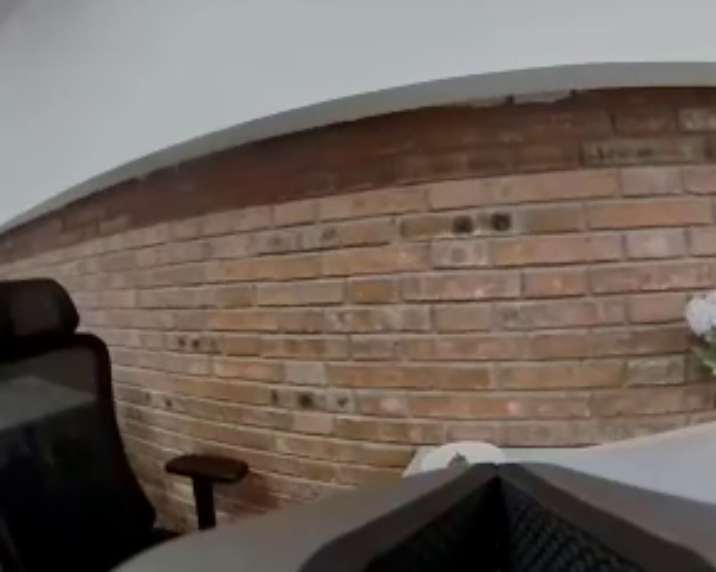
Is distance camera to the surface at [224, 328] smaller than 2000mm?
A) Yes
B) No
A
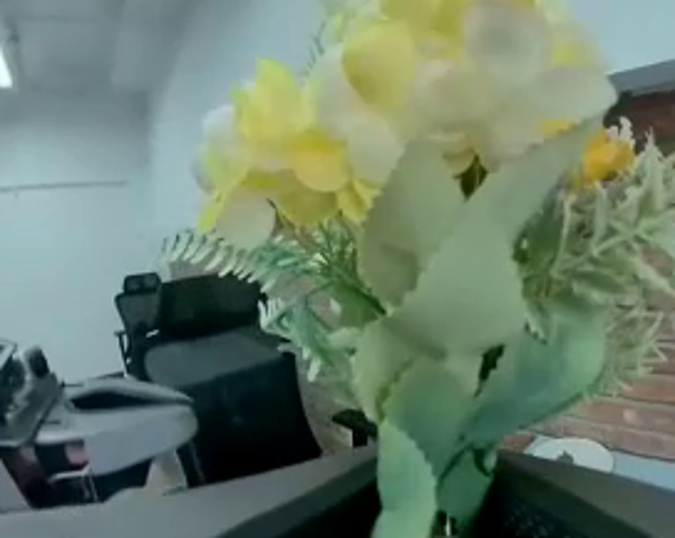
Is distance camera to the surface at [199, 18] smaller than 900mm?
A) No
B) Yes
A
